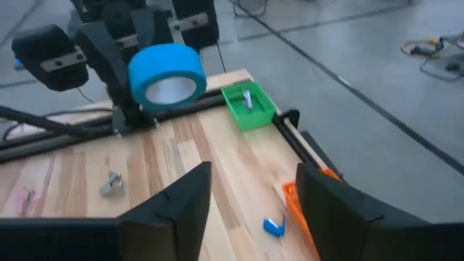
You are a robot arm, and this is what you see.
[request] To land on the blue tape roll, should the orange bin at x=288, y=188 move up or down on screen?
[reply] up
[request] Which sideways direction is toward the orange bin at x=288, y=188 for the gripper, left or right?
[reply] right
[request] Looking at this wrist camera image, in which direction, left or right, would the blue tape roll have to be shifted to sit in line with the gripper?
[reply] right
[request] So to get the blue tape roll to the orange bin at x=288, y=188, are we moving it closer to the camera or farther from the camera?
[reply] farther
